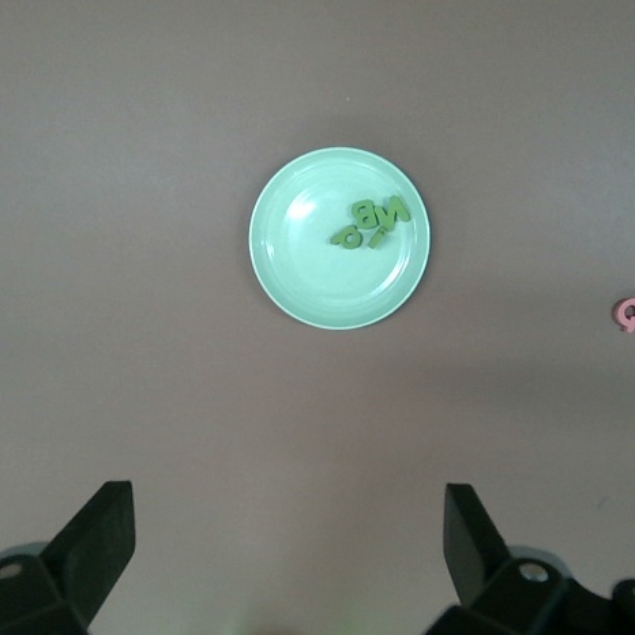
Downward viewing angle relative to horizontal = 80°
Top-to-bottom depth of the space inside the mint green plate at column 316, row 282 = 1.8 centimetres
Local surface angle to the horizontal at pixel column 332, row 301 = 19°
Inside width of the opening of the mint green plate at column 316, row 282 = 18.6 centimetres
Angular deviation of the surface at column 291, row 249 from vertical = 82°
